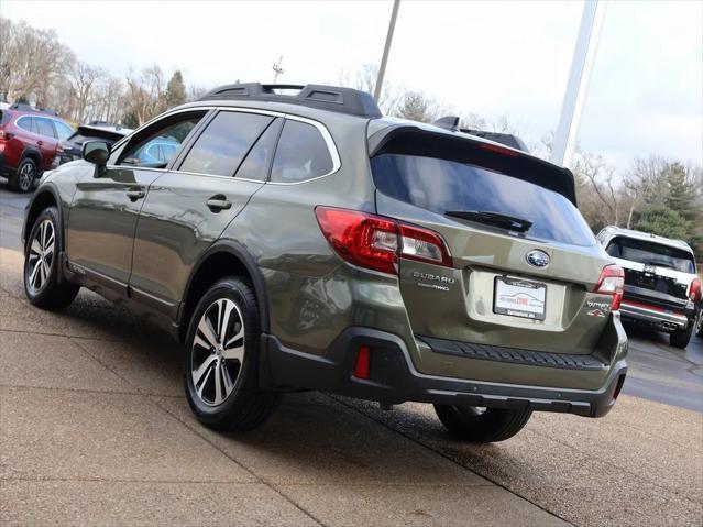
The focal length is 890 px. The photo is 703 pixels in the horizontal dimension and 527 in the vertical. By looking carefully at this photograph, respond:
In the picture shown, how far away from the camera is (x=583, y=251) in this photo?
442 centimetres

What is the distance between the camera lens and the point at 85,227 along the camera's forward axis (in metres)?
6.09

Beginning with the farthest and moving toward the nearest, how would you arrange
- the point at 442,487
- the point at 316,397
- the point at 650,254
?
the point at 650,254, the point at 316,397, the point at 442,487

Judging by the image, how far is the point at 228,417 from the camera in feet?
14.0

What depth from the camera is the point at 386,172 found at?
13.4 feet

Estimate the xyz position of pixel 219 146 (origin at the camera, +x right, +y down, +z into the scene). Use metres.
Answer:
(-0.76, -0.67, 5.09)

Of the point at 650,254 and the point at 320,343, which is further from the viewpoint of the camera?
the point at 650,254

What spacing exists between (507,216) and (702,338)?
678 inches

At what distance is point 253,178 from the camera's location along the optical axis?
4.63 m

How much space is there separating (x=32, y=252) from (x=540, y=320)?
14.4ft

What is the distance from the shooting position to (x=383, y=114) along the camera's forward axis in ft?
14.8

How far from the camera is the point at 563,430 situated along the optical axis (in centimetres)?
629

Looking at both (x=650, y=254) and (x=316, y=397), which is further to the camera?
(x=650, y=254)

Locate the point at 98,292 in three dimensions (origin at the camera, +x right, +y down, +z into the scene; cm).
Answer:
(-169, 19, 591)

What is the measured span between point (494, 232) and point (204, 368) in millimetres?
1638

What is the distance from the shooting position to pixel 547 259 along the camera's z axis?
4207mm

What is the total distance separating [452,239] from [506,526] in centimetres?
132

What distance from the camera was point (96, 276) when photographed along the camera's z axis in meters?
5.84

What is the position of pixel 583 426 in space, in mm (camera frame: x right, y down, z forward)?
(1708, 1198, 6523)

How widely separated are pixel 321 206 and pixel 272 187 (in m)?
0.48

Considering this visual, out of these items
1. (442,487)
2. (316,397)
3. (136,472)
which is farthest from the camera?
(316,397)

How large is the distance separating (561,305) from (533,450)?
1.56 m
